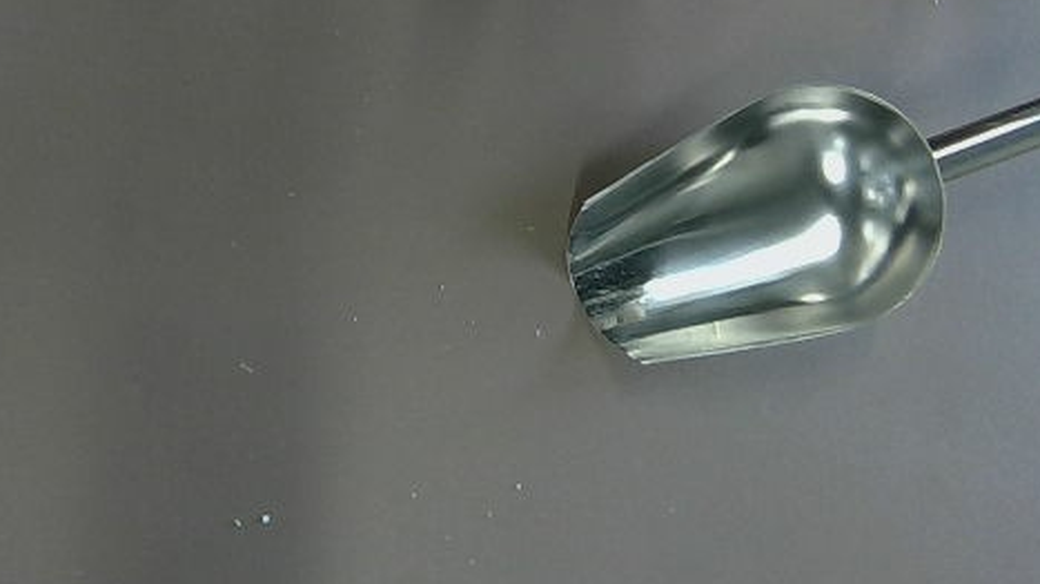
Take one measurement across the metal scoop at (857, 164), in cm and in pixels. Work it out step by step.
True size ≈ 8.8 cm
Edges: (818, 86), (917, 283)
Apparent size = sqrt((917 - 818)^2 + (283 - 86)^2) = 220 px
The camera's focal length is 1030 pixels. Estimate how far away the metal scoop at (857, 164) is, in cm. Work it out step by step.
Distance from the camera = focal length * true size / apparent size = 1030 * 8.8 / 220 = 41.2 cm
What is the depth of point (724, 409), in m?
0.434
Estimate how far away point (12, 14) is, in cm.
41.1
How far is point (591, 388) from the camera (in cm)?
42.8
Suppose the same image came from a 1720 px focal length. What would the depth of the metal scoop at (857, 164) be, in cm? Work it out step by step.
Distance from the camera = focal length * true size / apparent size = 1720 * 8.8 / 220 = 68.8 cm
